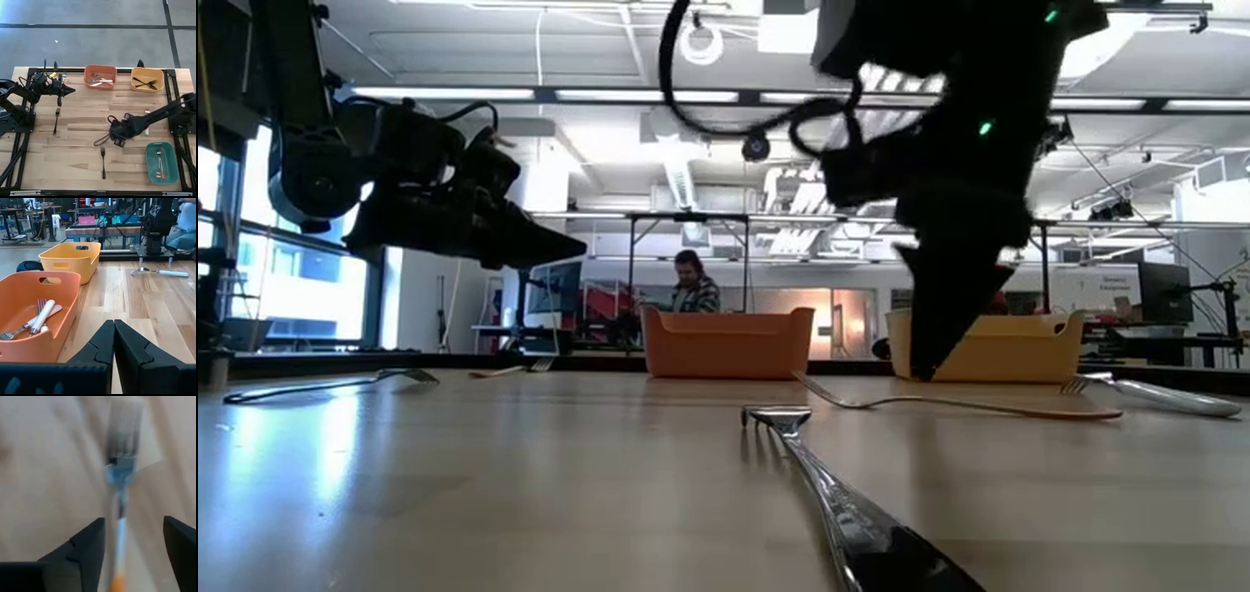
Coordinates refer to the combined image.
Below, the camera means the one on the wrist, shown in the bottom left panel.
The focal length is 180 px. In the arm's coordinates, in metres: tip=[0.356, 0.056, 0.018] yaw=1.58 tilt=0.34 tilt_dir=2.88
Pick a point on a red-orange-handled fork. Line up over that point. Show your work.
Red-orange-handled fork: at (120, 477)
Spot straight below the gripper: (128, 516)
Error right in the image ≈ -0.006 m
Error up in the image ≈ 0.030 m
Image right, in the arm's axes = (cos(yaw), sin(yaw)) = (cos(1.58), sin(1.58)) = (-0.009, 1.000)
Image up, in the arm's axes = (-sin(yaw), cos(yaw)) = (-1.000, -0.009)
Move = error right · image right + error up · image up = -0.006 · (-0.009, 1.000) + 0.030 · (-1.000, -0.009) = (-0.030, -0.006) m
Goal = tip + move = (0.356, 0.056) + (-0.030, -0.006) = (0.326, 0.050) m
Distance to move = √((-0.030)² + (-0.006)²) = 0.031 m
Lined up before the move (within 0.02 m)? 0.031 ≥ 0.02, so no
